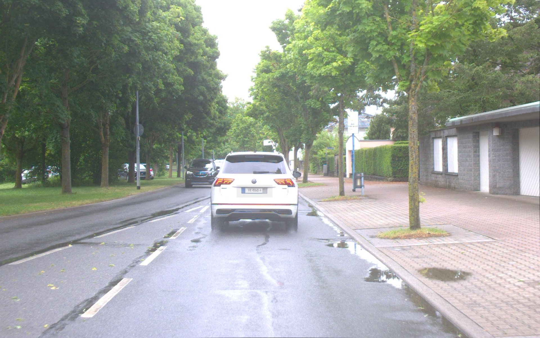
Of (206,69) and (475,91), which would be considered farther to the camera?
(206,69)

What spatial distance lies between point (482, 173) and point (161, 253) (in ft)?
66.4

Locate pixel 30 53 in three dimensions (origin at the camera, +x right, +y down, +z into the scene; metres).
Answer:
(-7.05, -3.30, 28.61)

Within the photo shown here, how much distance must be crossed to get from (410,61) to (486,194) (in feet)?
43.5

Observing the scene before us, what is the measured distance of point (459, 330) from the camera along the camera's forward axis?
868cm

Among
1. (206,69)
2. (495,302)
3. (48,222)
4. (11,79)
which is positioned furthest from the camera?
(206,69)

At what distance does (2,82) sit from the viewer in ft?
94.3

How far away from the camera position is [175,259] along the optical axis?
554 inches

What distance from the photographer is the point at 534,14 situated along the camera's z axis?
39.8 metres

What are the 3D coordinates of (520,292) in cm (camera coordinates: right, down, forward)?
(277, 138, 1056)

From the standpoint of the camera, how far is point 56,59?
3576 centimetres

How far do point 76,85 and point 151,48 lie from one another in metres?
4.21

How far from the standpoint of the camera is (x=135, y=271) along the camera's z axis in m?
12.8

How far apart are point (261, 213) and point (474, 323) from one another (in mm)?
10359

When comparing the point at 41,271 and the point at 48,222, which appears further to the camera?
the point at 48,222

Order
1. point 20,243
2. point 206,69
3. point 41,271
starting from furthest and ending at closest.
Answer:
point 206,69
point 20,243
point 41,271

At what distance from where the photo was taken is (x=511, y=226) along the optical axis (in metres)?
18.6

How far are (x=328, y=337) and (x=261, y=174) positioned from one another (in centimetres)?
1083

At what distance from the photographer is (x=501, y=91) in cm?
3857

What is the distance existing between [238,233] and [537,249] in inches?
253

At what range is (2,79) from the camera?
94.4 ft

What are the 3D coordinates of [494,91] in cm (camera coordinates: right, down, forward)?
(987, -320, 4203)

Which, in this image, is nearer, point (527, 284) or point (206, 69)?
point (527, 284)
